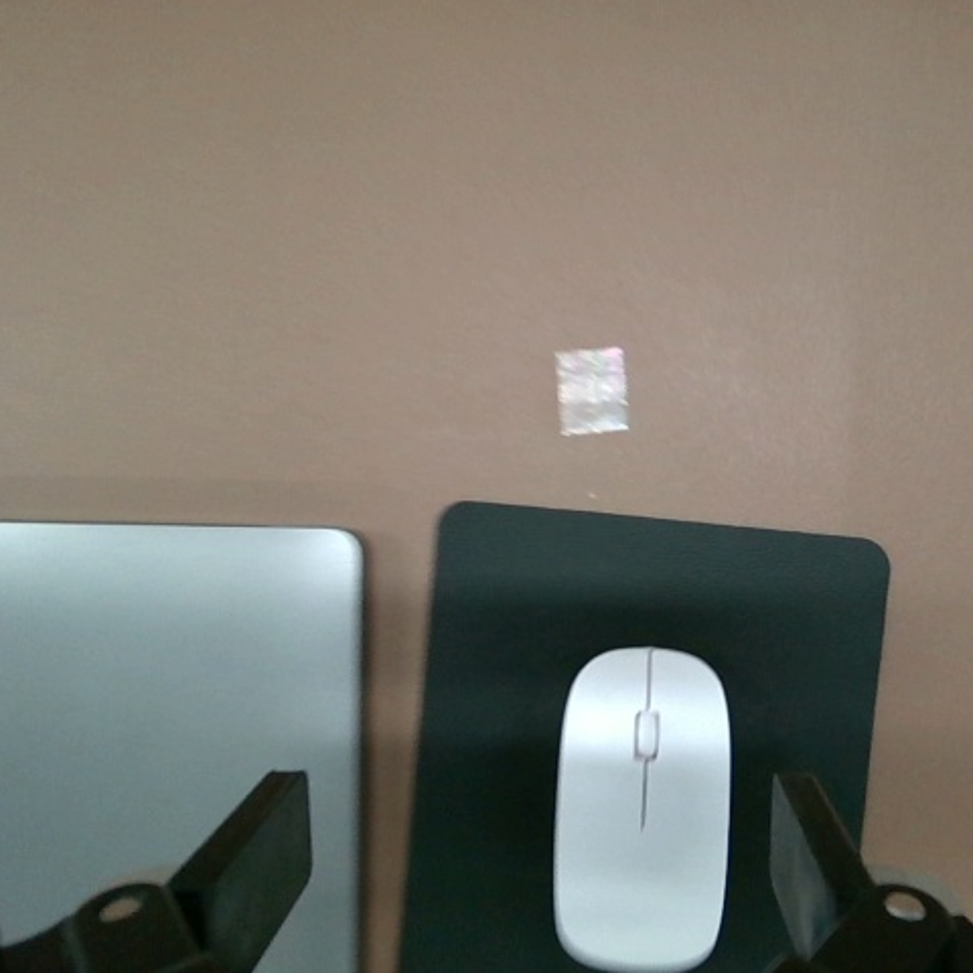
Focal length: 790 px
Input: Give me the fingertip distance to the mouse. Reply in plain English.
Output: From the end effector fingertips to the mouse it is 12.4 cm.
